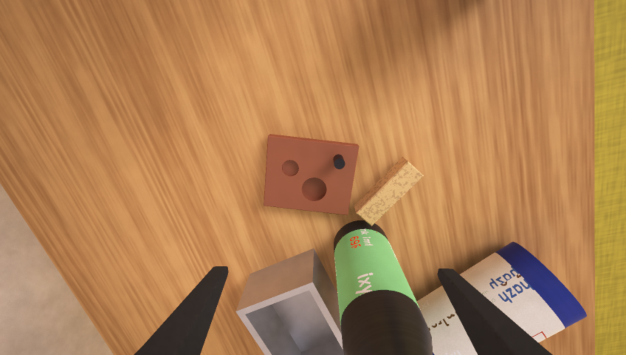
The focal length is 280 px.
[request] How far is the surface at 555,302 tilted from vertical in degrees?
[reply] 69
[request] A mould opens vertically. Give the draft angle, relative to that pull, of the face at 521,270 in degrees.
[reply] 21
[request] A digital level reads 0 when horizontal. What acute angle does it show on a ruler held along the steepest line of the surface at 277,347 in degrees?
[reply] 90
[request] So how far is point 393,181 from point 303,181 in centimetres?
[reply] 6.4
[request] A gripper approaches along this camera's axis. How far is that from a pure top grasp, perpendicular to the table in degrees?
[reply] 17
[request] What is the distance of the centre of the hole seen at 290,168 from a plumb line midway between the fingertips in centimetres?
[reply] 3.2
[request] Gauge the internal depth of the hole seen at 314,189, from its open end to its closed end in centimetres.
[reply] 0.7
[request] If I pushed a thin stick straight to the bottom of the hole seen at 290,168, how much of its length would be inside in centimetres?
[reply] 0.3
